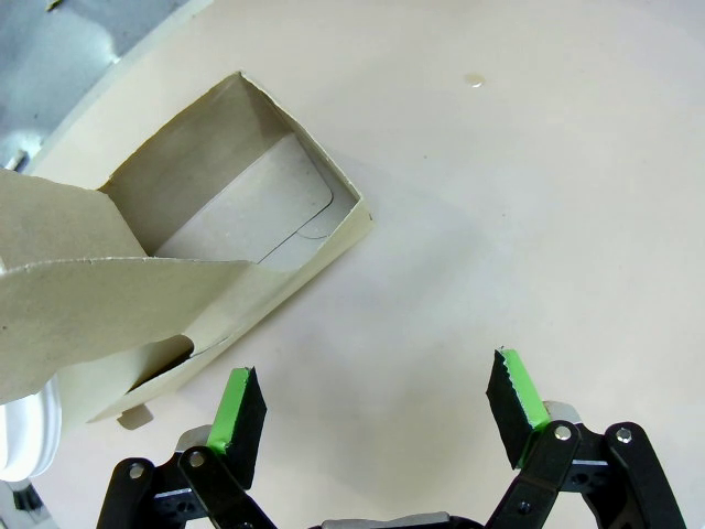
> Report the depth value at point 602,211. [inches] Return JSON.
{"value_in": 8.8}
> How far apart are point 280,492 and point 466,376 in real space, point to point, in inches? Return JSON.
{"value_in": 5.9}
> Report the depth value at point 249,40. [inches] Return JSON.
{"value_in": 10.5}
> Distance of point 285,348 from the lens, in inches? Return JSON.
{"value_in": 9.8}
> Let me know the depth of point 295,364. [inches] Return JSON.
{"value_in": 9.7}
